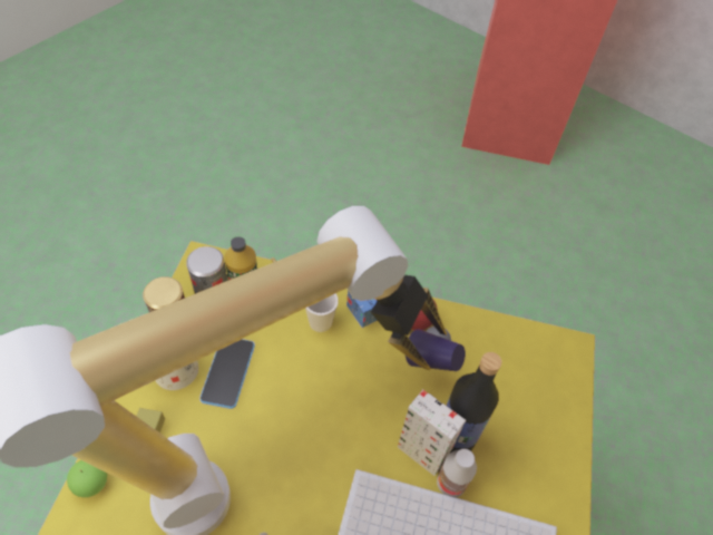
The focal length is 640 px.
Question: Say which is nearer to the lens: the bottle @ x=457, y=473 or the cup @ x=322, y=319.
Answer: The bottle.

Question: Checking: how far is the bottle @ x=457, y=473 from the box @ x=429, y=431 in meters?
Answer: 0.09 m.

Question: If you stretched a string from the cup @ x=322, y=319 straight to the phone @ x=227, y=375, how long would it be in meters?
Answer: 0.21 m.

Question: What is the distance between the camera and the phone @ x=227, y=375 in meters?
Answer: 1.23 m.

